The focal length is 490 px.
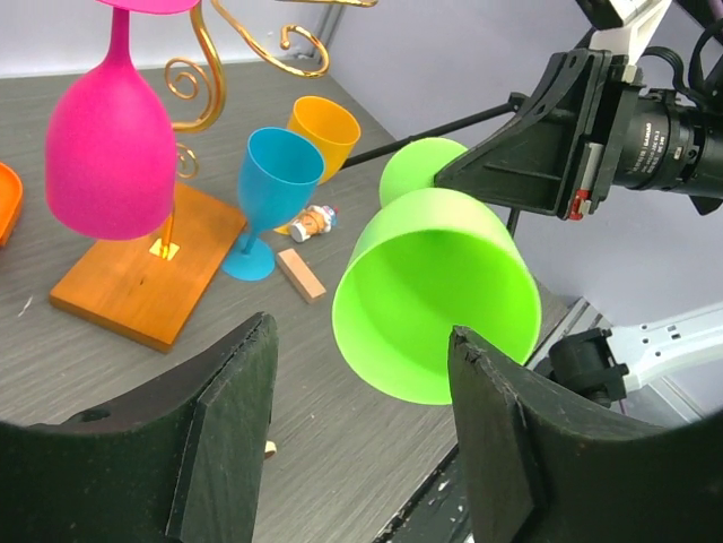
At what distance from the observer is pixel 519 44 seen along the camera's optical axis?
2.577 ft

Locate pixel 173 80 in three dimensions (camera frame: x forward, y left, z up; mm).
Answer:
(761, 292, 296)

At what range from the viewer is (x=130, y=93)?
0.953ft

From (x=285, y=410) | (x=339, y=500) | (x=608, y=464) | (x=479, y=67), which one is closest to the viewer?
(x=608, y=464)

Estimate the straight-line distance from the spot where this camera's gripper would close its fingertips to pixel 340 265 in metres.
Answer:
0.52

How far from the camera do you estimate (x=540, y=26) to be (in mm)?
755

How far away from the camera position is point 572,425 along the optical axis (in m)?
0.07

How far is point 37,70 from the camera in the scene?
661mm

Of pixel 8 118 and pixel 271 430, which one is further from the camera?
pixel 8 118

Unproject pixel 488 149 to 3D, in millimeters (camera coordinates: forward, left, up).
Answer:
(311, -82, 78)

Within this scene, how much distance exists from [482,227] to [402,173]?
5.82 inches

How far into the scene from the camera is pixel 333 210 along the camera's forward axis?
68.5 centimetres

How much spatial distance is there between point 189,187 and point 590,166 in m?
0.48

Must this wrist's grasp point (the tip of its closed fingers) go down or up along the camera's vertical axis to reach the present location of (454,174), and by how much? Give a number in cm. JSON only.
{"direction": "up", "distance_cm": 8.2}

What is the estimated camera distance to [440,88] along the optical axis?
89.8 centimetres

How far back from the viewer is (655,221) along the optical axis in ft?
2.47

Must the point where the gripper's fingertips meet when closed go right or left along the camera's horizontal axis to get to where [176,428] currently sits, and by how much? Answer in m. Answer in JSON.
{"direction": "left", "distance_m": 0.027}

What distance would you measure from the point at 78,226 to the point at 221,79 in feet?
0.51

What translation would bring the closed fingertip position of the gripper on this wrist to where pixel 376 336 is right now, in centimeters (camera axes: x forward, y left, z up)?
(7.9, -0.7, -1.2)

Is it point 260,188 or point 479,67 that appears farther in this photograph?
point 479,67

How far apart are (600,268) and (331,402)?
56.1 centimetres

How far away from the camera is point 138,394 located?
3.45 inches

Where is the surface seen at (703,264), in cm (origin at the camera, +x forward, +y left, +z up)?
(73.2, -52.7, 1.1)

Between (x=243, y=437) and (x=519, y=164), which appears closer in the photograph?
(x=243, y=437)

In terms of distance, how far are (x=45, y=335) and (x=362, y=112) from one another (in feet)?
2.26

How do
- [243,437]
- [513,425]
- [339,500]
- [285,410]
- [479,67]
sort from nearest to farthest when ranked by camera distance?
[513,425] → [243,437] → [339,500] → [285,410] → [479,67]

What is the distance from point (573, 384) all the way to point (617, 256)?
361mm
